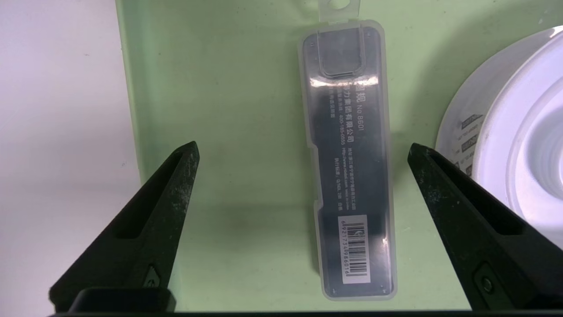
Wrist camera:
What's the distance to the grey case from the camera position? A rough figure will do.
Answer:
Depth: 5 in.
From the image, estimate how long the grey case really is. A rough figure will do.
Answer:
around 5 in
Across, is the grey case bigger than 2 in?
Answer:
no
